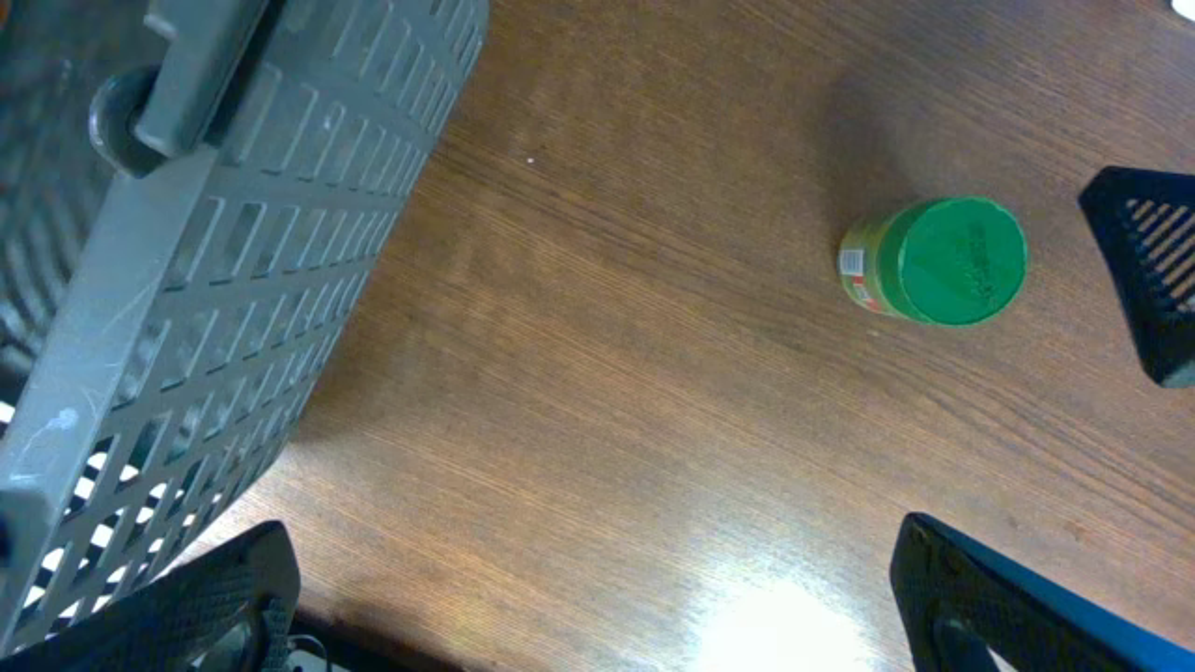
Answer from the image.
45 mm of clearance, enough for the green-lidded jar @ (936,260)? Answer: no
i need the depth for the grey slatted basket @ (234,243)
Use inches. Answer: That's 7.2 in.
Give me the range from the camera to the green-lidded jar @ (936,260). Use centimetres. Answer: 30.4 cm from the camera.
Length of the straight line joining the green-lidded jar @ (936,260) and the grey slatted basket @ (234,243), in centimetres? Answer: The distance is about 30.5 cm.
